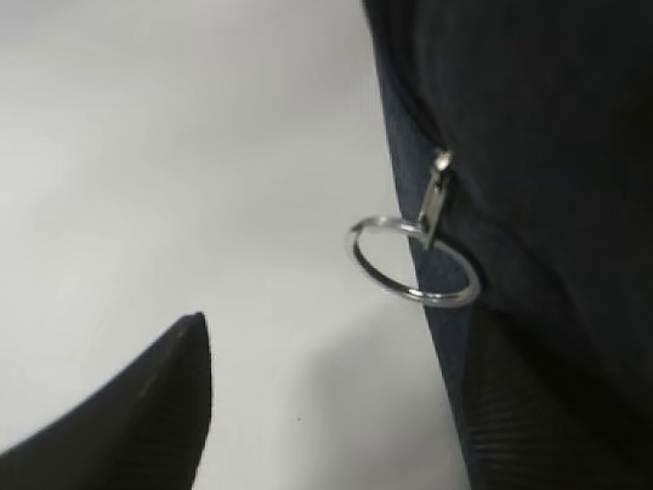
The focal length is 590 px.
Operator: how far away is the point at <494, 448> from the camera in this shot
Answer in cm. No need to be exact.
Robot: 10 centimeters
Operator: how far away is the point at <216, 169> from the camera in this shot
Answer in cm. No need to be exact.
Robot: 22 centimeters
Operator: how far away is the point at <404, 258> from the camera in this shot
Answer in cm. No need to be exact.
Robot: 19 centimeters
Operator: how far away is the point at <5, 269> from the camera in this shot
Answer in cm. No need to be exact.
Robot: 22 centimeters
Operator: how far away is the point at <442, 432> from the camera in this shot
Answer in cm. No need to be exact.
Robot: 16 centimeters
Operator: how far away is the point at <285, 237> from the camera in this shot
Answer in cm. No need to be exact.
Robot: 20 centimeters
